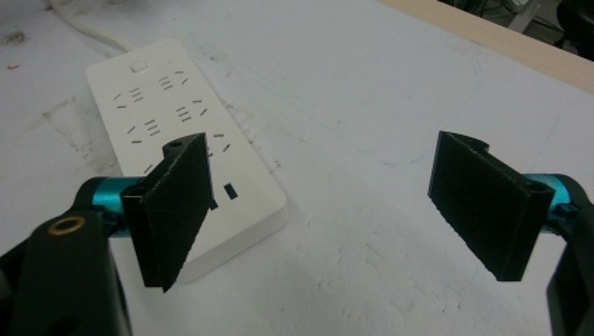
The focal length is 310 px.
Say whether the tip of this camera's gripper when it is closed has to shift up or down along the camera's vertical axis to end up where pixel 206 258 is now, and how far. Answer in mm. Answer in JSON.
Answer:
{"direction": "down", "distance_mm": 48}

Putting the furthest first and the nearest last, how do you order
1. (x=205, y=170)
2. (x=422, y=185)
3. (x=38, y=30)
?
1. (x=38, y=30)
2. (x=422, y=185)
3. (x=205, y=170)

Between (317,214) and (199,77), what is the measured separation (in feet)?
0.504

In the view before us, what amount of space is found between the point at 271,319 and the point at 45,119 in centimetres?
27.0

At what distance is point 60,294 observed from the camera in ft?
0.165

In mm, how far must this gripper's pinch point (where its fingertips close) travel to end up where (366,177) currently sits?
135

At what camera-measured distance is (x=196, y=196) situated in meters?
0.100

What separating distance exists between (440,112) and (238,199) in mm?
198

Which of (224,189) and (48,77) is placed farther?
(48,77)

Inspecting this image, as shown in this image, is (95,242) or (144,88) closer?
(95,242)

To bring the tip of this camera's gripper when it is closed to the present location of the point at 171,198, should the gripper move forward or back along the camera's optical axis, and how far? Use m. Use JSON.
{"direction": "back", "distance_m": 0.029}

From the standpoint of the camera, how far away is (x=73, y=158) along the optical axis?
0.252m

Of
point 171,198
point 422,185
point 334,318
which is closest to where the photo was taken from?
point 171,198

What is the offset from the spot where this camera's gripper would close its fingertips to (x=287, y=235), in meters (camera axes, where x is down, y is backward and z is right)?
(0.041, -0.101, -0.015)

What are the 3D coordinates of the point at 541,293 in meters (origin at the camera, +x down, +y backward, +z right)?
(0.080, -0.191, 0.155)

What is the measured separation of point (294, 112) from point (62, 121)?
21.2 centimetres

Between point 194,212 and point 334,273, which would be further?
point 334,273

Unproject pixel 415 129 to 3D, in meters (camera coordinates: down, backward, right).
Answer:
(-0.033, -0.265, 0.103)

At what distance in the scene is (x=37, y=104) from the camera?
0.939ft

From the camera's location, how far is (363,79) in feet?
0.987

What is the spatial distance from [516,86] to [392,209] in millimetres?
192

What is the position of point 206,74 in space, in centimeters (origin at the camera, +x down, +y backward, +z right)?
(-9.4, -30.7, -9.1)

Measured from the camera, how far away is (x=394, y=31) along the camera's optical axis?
343mm

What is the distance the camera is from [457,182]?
0.096 meters

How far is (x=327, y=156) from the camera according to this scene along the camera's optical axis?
9.86 inches

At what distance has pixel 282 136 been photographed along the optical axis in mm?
262
